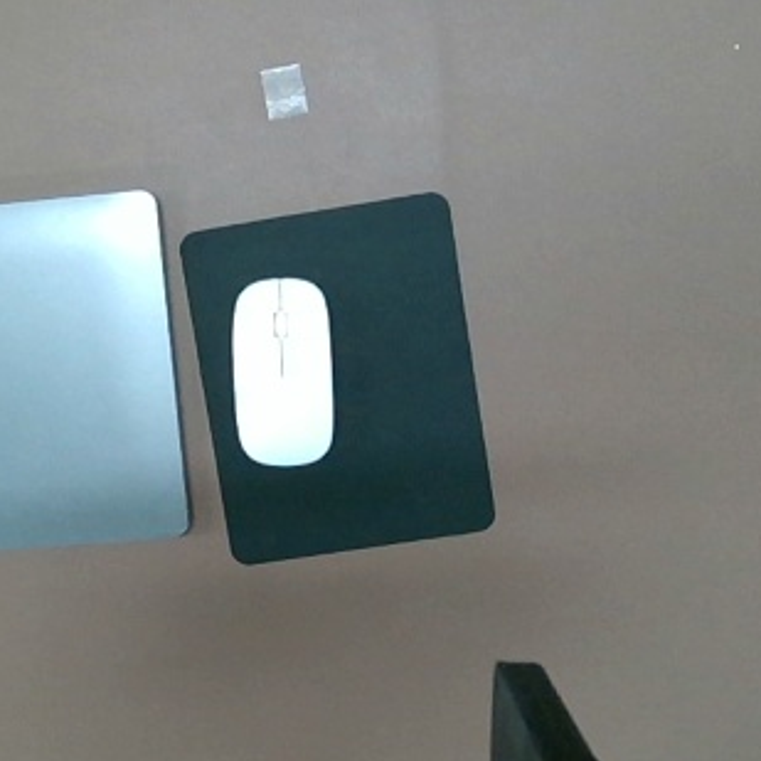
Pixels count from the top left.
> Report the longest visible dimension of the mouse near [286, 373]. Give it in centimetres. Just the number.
11.2
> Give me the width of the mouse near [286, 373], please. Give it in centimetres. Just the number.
5.9
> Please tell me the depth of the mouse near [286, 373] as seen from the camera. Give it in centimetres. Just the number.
56.8
